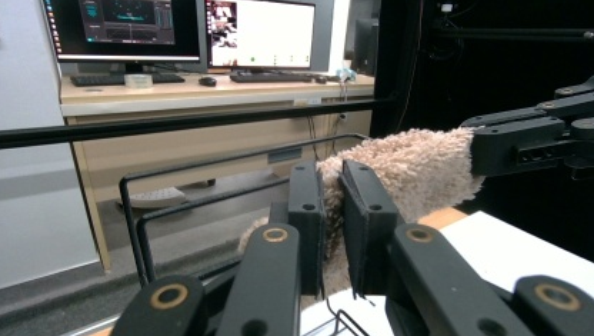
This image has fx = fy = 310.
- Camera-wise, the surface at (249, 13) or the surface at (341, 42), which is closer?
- Between the surface at (341, 42) and the surface at (249, 13), the nearer to the camera turns out to be the surface at (249, 13).
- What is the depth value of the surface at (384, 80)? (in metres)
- The image puts the surface at (384, 80) at a depth of 1.45 m.
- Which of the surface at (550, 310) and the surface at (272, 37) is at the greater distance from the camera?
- Checking the surface at (550, 310) against the surface at (272, 37), the farther from the camera turns out to be the surface at (272, 37).
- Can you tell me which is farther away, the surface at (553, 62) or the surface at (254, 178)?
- Between the surface at (553, 62) and the surface at (254, 178), the one lying at greater depth is the surface at (254, 178).
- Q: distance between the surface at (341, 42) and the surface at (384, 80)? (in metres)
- A straight line from the surface at (341, 42) to the surface at (384, 80) would be 1.65 m long.
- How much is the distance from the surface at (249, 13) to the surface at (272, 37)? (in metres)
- The estimated distance from the surface at (272, 37) to the surface at (249, 13) is 0.17 m.
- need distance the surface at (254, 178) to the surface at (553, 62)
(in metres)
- The segment joining the surface at (254, 178) and the surface at (553, 62) has a length of 1.70 m.
